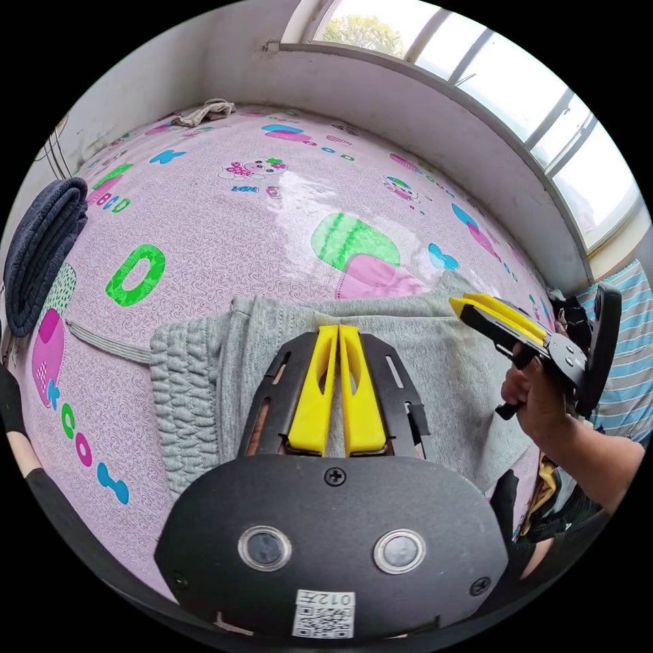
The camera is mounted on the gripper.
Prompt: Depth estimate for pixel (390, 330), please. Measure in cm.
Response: ~17.6 centimetres

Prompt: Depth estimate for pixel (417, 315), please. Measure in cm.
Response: ~19.7 centimetres

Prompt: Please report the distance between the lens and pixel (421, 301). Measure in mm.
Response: ~207 millimetres

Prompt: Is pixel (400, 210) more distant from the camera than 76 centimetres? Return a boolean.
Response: false

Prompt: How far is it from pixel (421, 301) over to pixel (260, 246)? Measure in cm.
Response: ~19.3 centimetres

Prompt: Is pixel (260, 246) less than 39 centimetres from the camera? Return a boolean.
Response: true

